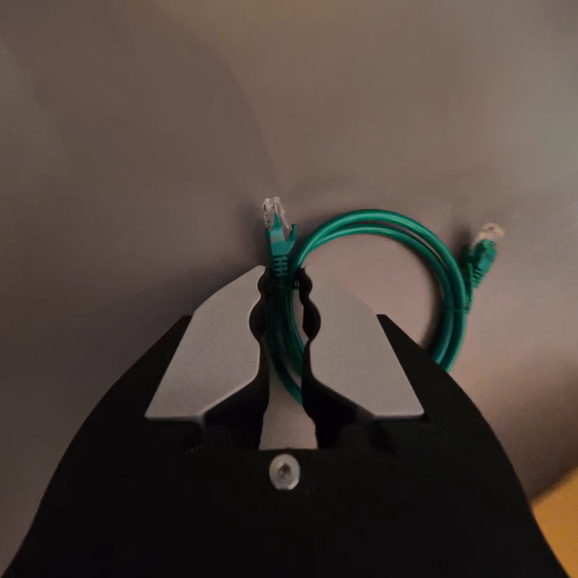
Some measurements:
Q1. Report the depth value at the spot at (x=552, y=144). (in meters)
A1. 0.192 meters

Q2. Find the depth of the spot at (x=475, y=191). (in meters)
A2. 0.178 meters

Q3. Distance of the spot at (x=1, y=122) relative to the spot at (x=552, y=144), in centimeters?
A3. 33.5 centimeters

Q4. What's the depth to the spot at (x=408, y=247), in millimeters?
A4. 168 millimeters

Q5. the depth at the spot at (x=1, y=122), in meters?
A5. 0.126 meters

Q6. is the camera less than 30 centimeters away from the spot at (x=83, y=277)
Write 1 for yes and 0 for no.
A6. 1

